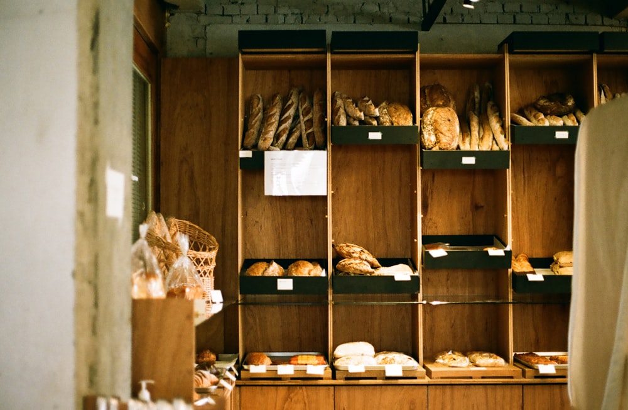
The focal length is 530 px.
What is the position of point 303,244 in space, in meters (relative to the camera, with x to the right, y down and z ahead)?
(-0.07, 0.26, 3.44)

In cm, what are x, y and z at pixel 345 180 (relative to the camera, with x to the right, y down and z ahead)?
(20, -16, 346)

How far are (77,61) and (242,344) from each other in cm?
236

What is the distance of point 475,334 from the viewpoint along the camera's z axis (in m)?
3.43

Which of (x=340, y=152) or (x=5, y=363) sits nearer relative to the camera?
(x=5, y=363)

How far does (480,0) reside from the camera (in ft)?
11.6

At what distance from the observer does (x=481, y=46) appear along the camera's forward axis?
3.57m

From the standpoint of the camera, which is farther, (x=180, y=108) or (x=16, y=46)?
(x=180, y=108)

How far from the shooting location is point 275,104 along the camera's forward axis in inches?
130

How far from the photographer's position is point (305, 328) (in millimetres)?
3408

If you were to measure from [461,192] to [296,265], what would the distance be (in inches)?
46.9

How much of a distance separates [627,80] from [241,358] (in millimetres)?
3041

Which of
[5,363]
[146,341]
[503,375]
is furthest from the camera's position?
[503,375]

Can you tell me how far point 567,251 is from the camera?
3.40 metres

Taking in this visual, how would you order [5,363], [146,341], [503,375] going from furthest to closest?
[503,375] → [146,341] → [5,363]

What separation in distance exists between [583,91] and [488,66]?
0.62 meters

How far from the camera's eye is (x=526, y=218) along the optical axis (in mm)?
3479

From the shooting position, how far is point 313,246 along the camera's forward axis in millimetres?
3445

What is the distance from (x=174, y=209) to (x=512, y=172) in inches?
85.9

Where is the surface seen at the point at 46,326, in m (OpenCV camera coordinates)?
(-0.65, 0.30, 1.31)

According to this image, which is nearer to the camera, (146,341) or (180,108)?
(146,341)

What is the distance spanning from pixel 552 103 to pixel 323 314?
6.37ft

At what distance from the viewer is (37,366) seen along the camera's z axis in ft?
4.27
